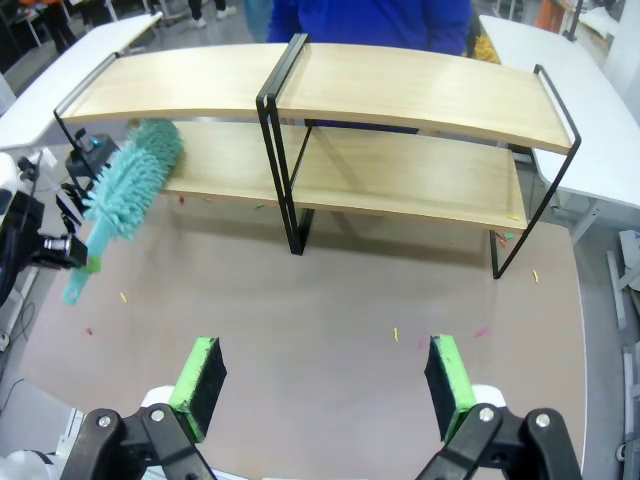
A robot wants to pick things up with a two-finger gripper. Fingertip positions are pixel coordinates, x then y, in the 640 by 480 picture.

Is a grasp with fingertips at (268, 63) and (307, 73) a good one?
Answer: Yes

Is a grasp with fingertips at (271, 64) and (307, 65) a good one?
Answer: Yes

